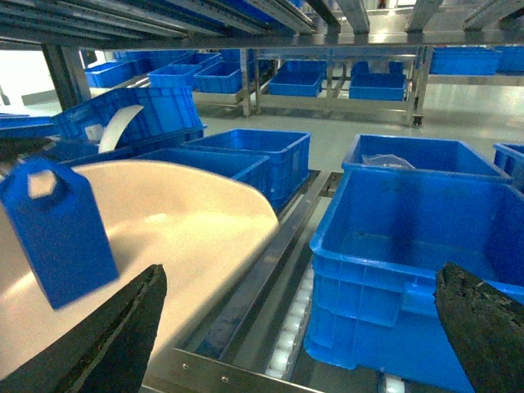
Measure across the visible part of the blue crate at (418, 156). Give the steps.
True span ~ 36.7 cm
Edges: (348, 151), (488, 161)
Span in pixels = sqrt((488 - 348)**2 + (161 - 151)**2) = 140 px
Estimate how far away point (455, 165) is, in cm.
109.3
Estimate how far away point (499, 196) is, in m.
0.685
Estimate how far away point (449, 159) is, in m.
1.106
